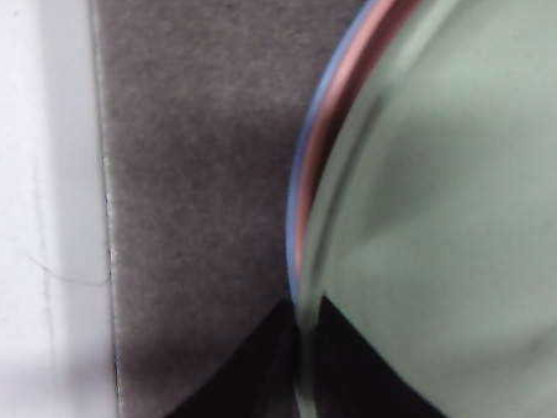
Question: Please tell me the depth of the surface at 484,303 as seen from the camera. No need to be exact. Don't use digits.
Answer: eighteen centimetres

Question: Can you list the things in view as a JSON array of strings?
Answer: ["pale green dish", "pink dish", "blue dish", "dark gripper tips", "grey-brown surface", "white strip"]

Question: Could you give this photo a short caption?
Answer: Close-up of nested pastel dishes

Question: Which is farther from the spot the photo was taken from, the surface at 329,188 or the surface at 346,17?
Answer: the surface at 346,17

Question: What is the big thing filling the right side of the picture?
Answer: It is a pale green round dish, like a plate or shallow bowl.

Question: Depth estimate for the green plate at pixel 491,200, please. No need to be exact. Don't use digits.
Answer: seventeen centimetres

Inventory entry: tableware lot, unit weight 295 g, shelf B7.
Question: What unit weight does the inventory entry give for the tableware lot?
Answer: 295 g

